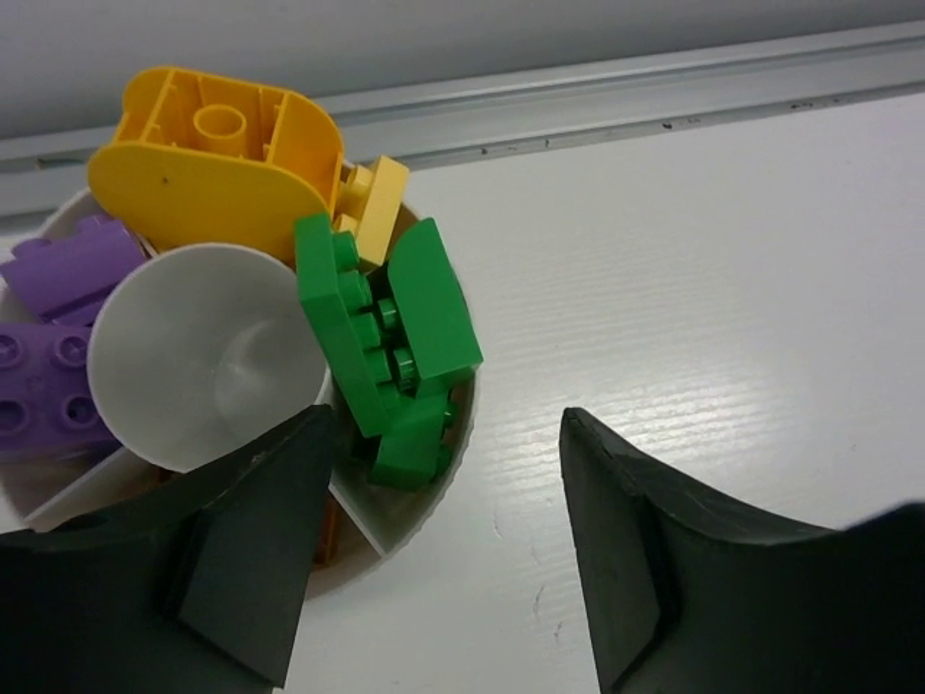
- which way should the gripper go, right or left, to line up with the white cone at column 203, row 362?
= left
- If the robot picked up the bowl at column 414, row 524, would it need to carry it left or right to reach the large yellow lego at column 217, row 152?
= left
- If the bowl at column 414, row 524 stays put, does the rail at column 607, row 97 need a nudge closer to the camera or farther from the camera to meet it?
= closer
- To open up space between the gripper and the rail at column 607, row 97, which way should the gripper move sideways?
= left
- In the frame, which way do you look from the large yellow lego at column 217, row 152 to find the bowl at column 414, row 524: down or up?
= down
